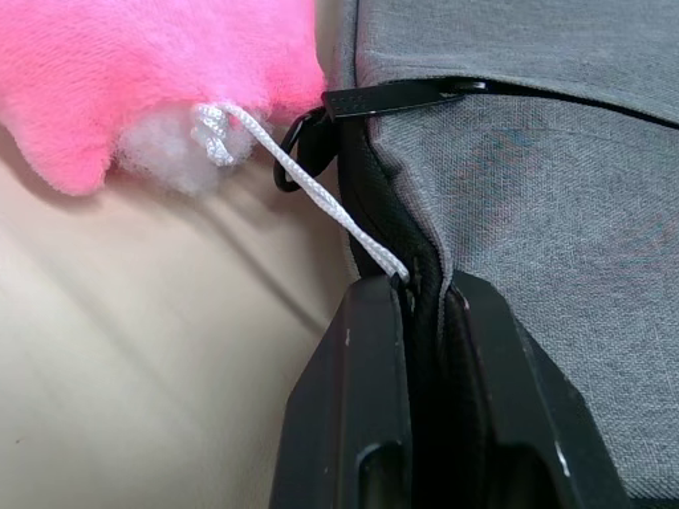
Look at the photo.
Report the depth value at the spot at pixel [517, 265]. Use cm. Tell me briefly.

It's 9.8 cm away.

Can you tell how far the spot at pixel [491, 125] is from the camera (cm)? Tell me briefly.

Close to 11.6 cm.

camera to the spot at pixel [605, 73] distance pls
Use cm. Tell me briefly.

The depth is 13.4 cm.

